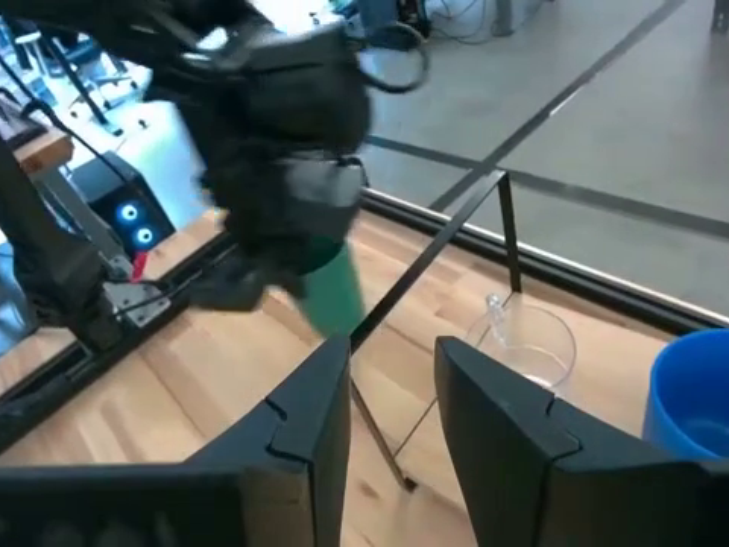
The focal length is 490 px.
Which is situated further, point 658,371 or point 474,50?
point 474,50

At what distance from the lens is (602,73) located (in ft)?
8.333

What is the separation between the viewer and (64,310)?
54.5cm

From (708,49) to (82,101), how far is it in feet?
12.664

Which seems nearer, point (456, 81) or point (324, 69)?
point (324, 69)

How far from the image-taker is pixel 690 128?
6.688ft

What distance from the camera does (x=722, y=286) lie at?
4.804 ft

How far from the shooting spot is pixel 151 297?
2.138ft

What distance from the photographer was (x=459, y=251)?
59.9 cm

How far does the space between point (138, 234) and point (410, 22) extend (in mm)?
2428

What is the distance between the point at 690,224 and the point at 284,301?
1.612 meters

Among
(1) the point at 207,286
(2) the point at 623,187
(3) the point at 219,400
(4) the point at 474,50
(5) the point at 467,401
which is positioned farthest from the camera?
(4) the point at 474,50

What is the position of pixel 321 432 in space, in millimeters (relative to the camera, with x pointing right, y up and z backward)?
(-6, -21, -64)

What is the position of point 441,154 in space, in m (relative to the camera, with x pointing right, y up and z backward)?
(0.369, 0.576, -2.391)

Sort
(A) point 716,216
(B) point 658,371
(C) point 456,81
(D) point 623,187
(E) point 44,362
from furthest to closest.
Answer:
(C) point 456,81 → (D) point 623,187 → (A) point 716,216 → (E) point 44,362 → (B) point 658,371

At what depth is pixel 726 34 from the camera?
97.51 inches

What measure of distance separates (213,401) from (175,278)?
233 millimetres

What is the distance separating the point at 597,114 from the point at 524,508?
257.3 cm

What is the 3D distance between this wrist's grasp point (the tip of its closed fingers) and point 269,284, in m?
0.254

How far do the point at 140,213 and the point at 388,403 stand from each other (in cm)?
185.0

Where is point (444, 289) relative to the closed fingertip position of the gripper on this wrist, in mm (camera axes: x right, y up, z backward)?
(81, 0, -453)

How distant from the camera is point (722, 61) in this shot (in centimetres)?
231.1

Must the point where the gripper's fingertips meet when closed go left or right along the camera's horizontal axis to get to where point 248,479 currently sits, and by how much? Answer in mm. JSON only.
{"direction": "left", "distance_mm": 17}

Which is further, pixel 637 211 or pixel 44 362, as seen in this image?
pixel 637 211

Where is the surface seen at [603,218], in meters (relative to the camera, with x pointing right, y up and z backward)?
(0.870, 0.202, -1.803)

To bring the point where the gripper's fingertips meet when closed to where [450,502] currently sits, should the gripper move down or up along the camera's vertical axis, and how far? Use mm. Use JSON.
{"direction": "down", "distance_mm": 147}

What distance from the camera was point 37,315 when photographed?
0.553 metres
